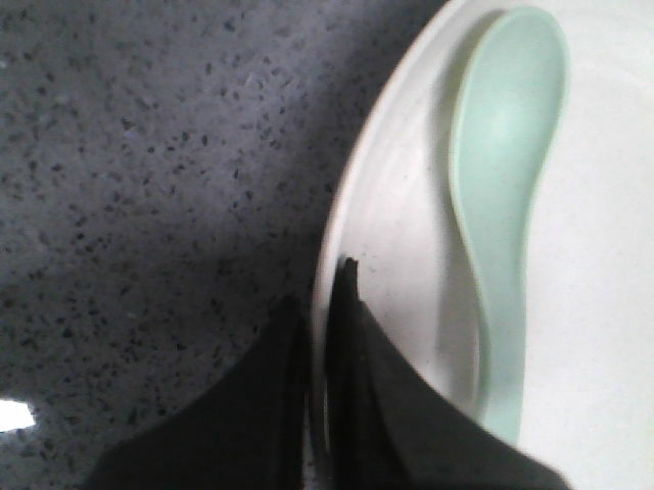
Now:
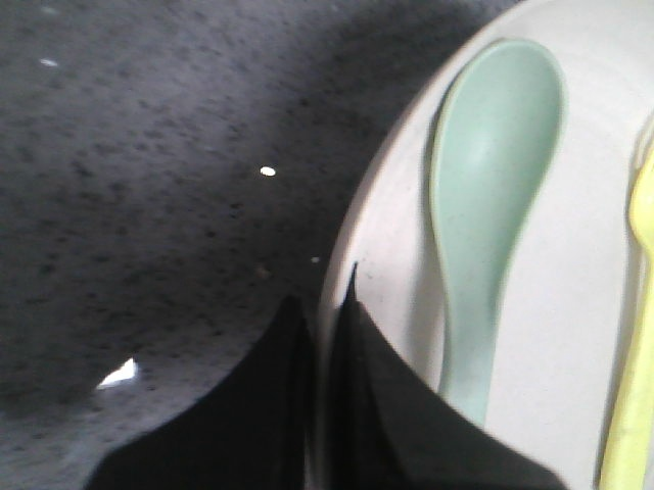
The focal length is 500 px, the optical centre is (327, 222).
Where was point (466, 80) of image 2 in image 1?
moved
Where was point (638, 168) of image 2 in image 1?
out of view
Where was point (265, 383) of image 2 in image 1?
on the gripper
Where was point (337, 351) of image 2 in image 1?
on the gripper
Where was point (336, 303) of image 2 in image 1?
moved
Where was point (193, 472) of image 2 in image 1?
on the gripper
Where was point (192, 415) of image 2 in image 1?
on the gripper
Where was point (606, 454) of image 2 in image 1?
out of view
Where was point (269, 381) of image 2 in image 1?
on the gripper
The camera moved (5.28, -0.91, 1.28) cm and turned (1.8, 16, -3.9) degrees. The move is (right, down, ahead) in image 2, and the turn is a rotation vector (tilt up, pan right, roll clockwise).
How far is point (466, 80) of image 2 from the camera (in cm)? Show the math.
Match in image 1: it moved, so can't triangulate
Depth ~ 14.7 cm
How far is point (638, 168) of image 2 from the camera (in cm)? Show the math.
Match in image 1: out of view, so can't triangulate
Depth ~ 20.5 cm
